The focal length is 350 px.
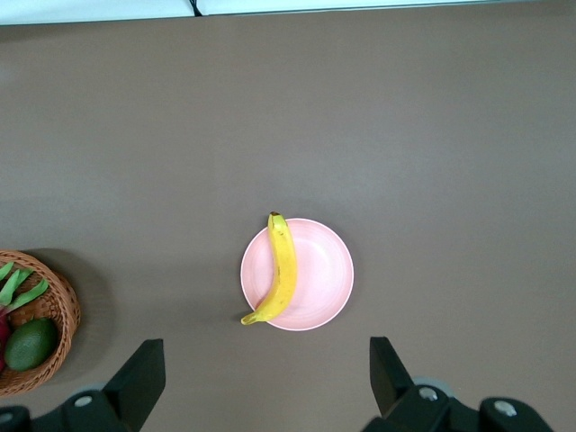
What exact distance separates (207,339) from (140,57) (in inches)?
20.82

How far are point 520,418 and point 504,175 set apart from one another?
2.081 ft

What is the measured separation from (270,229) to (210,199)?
134 millimetres

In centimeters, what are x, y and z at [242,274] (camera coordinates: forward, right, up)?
(60.5, -8.3, -9.8)

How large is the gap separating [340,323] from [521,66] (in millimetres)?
565

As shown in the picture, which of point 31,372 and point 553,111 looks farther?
point 553,111

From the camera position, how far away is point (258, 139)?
62.7cm

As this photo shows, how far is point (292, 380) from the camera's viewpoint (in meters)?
0.632

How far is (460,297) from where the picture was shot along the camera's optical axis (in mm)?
625

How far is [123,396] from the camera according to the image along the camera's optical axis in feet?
0.374

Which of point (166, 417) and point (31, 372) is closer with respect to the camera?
point (31, 372)

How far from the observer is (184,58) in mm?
627

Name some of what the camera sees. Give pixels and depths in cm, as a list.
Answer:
- banana (280,269): 57.7 cm
- plate (321,277): 61.9 cm

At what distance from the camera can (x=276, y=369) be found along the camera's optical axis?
63.2 cm

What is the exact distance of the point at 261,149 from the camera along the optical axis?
2.056 ft

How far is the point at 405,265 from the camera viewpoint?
626 mm

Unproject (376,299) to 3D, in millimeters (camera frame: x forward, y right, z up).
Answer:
(627, 156, -148)
